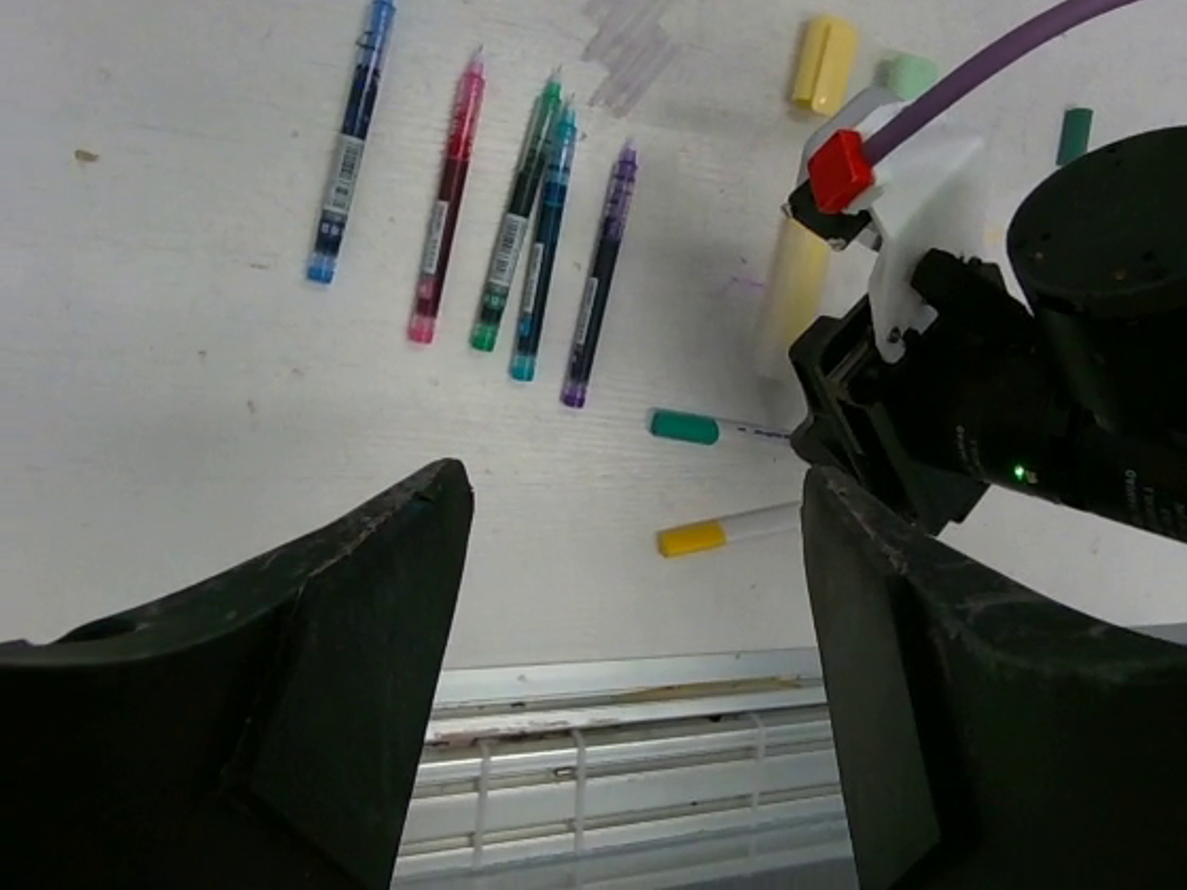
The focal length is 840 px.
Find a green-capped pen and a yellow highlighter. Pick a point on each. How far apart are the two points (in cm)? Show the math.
Green-capped pen: pixel (516, 221), depth ≈ 34.7 cm
Yellow highlighter: pixel (831, 37), depth ≈ 37.4 cm
Gap across the image ≈ 16.4 cm
Depth gap = 37.4 - 34.7 = 2.7 cm
Total distance = √(gap across the image² + depth gap²) = √(16.4² + 2.7²) = 16.6 cm
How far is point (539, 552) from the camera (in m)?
0.386
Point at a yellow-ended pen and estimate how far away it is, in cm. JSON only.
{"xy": [709, 535], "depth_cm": 40.6}
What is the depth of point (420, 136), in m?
0.336
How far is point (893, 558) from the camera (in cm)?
9.8
